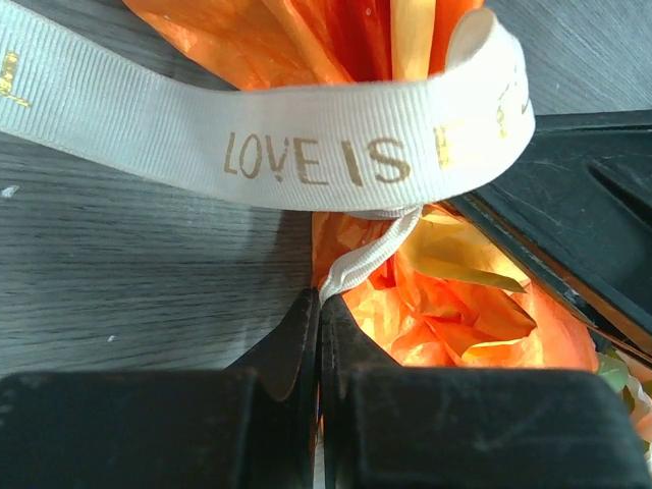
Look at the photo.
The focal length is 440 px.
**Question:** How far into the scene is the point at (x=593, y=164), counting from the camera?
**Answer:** The photo places the point at (x=593, y=164) at a depth of 0.102 m.

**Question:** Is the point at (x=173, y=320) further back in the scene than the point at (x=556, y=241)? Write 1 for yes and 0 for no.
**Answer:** 1

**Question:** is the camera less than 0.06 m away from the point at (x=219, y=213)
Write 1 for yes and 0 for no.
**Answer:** 0

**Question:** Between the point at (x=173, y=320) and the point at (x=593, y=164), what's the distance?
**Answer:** As the crow flies, the point at (x=173, y=320) to the point at (x=593, y=164) is 0.118 m.

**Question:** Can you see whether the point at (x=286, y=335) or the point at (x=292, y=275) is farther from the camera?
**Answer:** Comparing the point at (x=292, y=275) and the point at (x=286, y=335), the more distant object is the point at (x=292, y=275).

